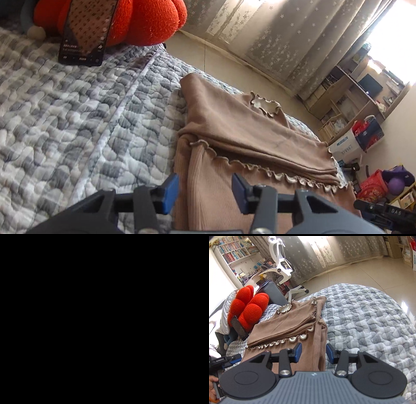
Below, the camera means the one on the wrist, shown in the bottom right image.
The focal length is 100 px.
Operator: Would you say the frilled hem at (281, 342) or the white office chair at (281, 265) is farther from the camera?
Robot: the white office chair
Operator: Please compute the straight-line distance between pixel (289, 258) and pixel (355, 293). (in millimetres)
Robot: about 1852 millimetres
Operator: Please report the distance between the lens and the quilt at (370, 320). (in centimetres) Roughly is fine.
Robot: about 19 centimetres
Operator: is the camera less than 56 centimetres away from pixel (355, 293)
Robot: yes
